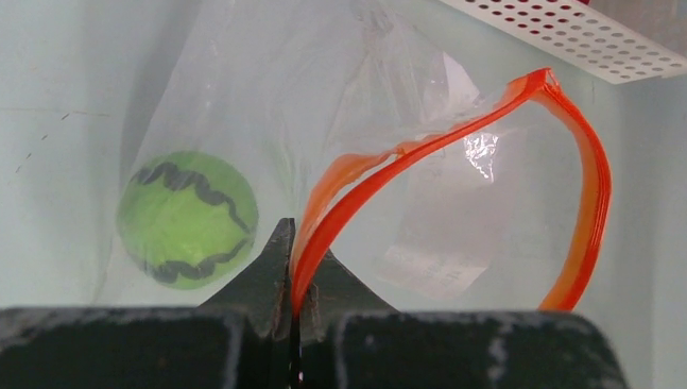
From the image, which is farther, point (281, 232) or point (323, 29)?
point (323, 29)

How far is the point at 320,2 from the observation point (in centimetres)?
37.2

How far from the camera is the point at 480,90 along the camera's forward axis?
43.5cm

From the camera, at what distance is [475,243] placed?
17.12 inches

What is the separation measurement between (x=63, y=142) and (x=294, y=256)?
0.853 feet

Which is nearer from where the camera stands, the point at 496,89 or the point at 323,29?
the point at 323,29

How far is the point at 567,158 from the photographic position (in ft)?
1.56

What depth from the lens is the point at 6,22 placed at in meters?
0.28

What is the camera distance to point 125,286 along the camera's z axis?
0.31 meters

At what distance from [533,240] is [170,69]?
36.2 centimetres

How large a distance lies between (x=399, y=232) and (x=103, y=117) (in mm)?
252

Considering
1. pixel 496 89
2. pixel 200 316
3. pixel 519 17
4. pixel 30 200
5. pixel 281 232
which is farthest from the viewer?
pixel 496 89

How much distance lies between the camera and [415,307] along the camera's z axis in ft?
1.35

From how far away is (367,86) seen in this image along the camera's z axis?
15.70 inches

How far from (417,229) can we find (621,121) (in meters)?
0.28

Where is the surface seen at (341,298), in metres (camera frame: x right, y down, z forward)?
(-0.001, 0.019, 0.087)

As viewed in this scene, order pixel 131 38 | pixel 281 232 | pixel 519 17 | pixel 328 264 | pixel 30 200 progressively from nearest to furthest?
pixel 328 264
pixel 281 232
pixel 30 200
pixel 131 38
pixel 519 17

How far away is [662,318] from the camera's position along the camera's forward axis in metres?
0.52

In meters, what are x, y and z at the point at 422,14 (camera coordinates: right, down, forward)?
(0.070, -0.163, 0.412)

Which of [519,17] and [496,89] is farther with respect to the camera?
[496,89]

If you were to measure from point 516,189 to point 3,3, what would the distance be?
444mm

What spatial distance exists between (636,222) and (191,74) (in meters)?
0.48

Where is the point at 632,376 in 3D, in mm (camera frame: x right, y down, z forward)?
(296, 187, 503)
